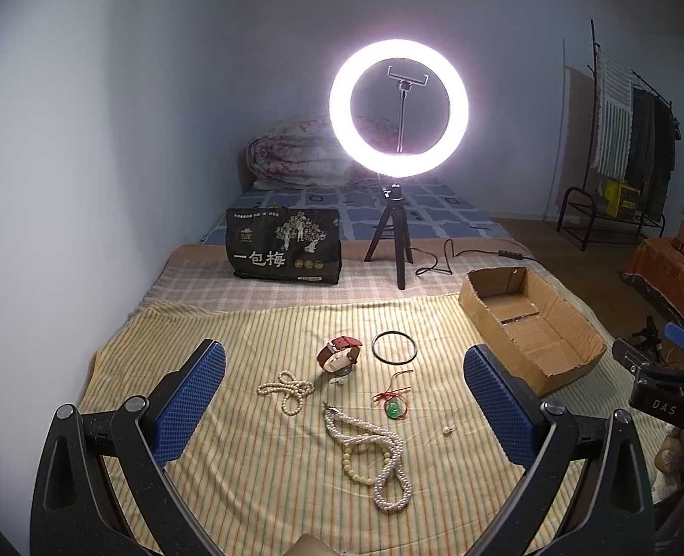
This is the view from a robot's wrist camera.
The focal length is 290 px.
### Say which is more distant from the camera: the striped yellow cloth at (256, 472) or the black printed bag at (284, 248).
black printed bag

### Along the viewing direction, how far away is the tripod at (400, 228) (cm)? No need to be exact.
56

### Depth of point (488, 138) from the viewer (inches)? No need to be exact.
63

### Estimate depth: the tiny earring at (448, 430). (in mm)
299

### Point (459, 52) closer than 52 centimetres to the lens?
no

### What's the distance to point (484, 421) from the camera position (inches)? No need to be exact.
12

